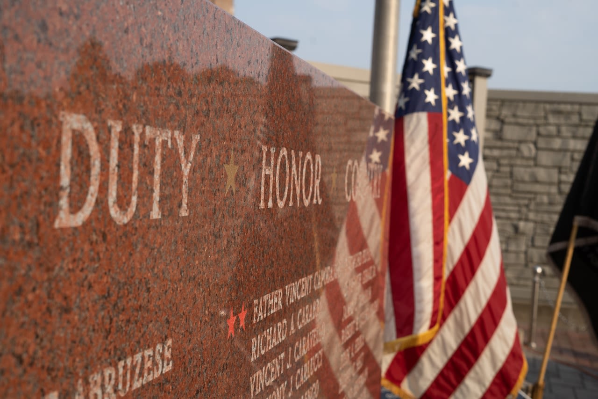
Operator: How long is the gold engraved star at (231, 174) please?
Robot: approx. 0.07 meters
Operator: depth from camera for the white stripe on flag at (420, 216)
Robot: approx. 2.61 meters
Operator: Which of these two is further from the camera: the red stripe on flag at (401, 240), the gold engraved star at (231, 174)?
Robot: the red stripe on flag
